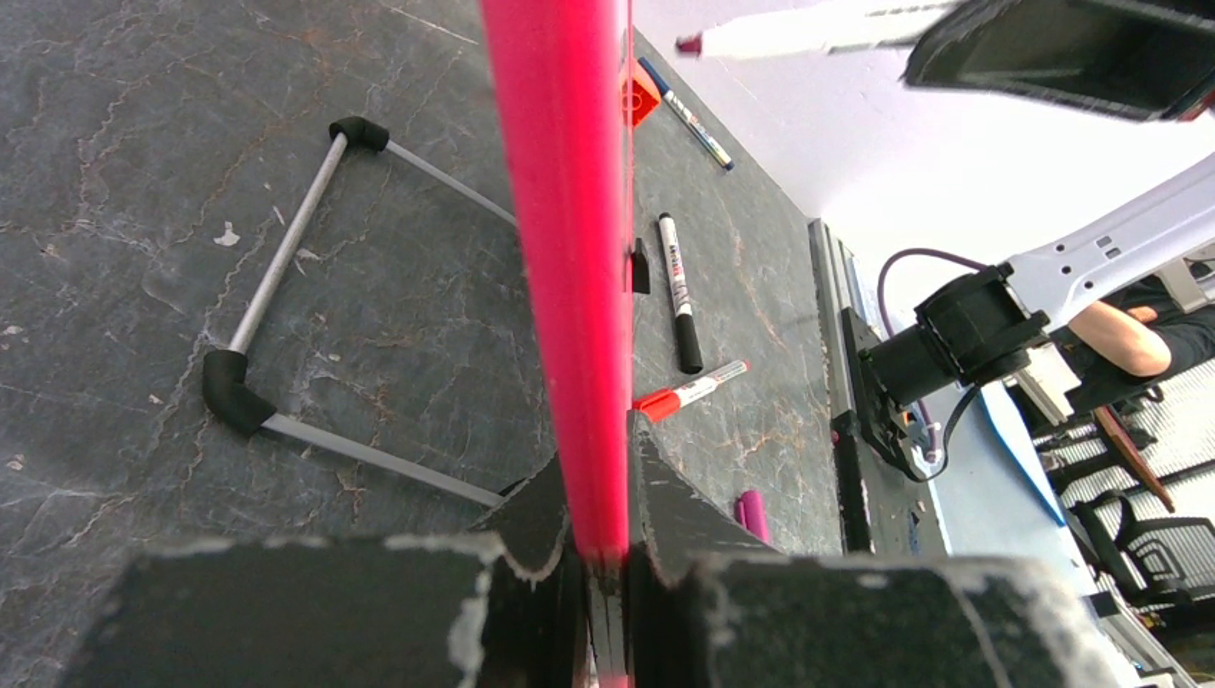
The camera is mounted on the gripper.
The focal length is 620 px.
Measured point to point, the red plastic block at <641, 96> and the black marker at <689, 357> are 244 millimeters apart.
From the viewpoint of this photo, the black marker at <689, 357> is 367 millimeters away.
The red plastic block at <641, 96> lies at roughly 496 millimeters from the camera.
